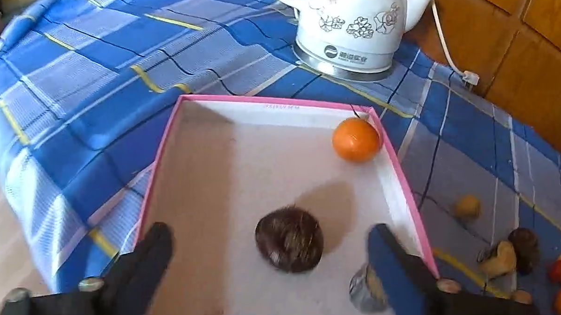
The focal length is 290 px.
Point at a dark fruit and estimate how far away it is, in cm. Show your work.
Position in the image: (288, 235)
Opposite edges: (260, 253), (320, 229)
Size in the image = √((320 − 260)² + (253 − 229)²) = 65 px
Physical size ≈ 4.1 cm
Depth = focal length × physical size / size in the image = 290 × 4.1 / 65 = 18.3 cm
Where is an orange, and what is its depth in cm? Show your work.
Position in the image: (355, 140)
Opposite edges: (339, 124), (372, 157)
Size in the image = √((372 − 339)² + (157 − 124)²) = 47 px
Physical size ≈ 4.0 cm
Depth = focal length × physical size / size in the image = 290 × 4.0 / 47 = 24.7 cm
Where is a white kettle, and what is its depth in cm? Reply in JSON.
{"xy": [355, 8], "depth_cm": 30.4}
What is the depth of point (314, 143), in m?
0.267
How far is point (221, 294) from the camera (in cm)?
16.3
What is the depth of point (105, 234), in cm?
18.1
